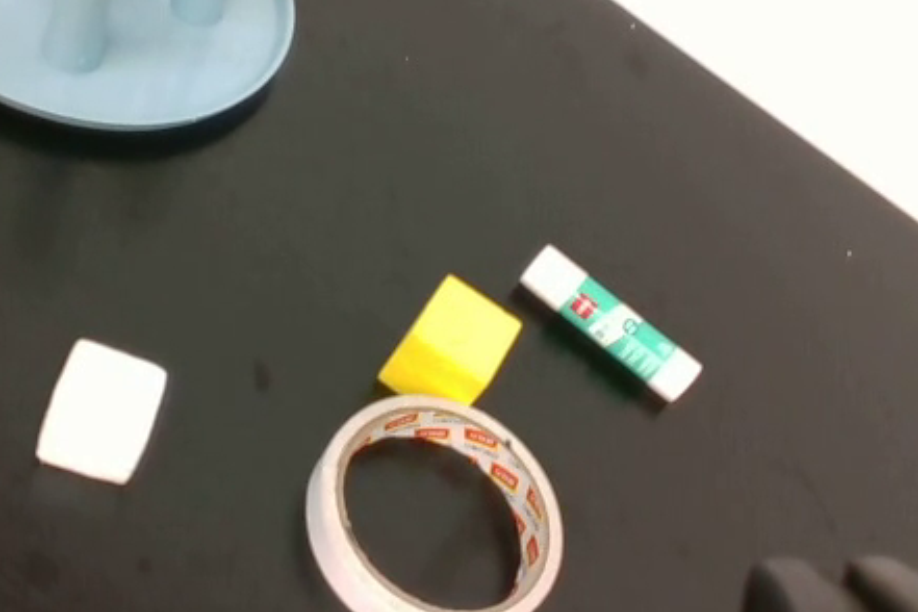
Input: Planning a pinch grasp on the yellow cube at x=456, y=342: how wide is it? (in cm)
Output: It measures about 3.6 cm.
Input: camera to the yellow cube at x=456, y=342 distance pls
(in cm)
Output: Roughly 47.5 cm from the viewpoint.
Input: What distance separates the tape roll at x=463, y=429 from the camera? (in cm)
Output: The depth is 48.1 cm.
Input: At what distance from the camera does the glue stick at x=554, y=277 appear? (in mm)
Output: Around 543 mm.
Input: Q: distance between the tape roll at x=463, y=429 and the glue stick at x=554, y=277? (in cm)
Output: Estimated: 9.8 cm.
